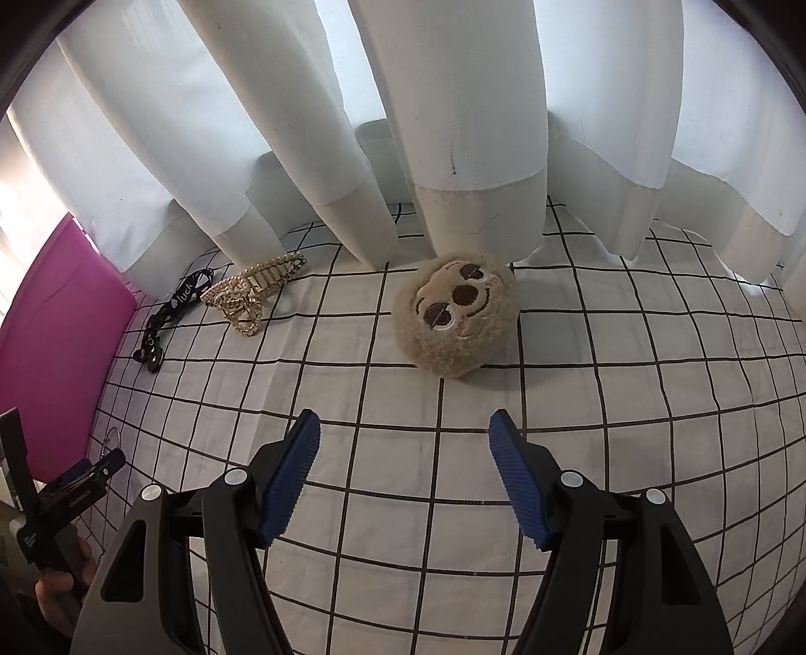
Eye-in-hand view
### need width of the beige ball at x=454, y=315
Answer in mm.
64mm

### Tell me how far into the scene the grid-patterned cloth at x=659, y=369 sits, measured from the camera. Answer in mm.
149mm

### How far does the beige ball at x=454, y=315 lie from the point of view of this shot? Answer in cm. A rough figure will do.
15cm

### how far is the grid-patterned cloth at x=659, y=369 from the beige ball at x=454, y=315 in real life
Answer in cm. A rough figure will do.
14cm

